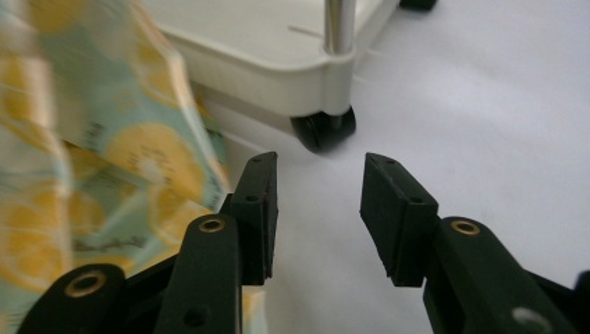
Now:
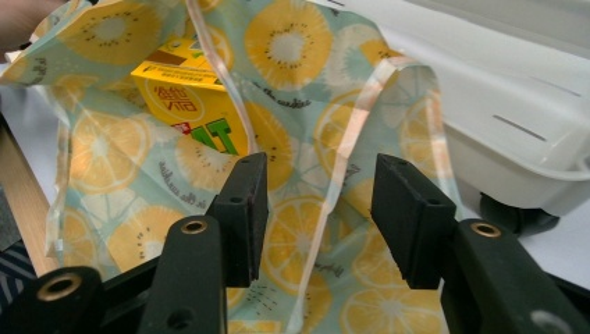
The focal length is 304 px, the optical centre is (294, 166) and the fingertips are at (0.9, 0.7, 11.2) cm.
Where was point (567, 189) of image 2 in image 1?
[322, 79]
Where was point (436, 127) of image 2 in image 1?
[162, 44]
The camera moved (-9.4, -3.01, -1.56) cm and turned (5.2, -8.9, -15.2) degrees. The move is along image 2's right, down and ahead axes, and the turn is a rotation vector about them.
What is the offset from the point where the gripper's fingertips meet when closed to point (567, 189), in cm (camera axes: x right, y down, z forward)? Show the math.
In image 1: (322, 79)
Lens distortion: small
With the camera's turn undone = (322, 79) rotated by (-5.2, 8.9, 15.2) degrees = (388, 122)
Shift in x = 388 − 567 = -179 px
Pixels from centre = 388 − 294 = 94 px
Depth = (focal length × move right − pixels from centre × move ahead) / shift = (304 × (-9.4) − 94 × (-1.56)) / (-179) = (-2857.6 − (-146.64)) / (-179) = -2710.96 / (-179) = 15.1 cm
Right of the camera ≈ 13.7 cm
Down from the camera ≈ 1.2 cm
From the fingertips = (right, down, depth) − fingertips = (13.7, 1.2, 15.1) − (0.9, 0.7, 11.2) = (12.8, 0.5, 3.9) cm
Between the fingers? no
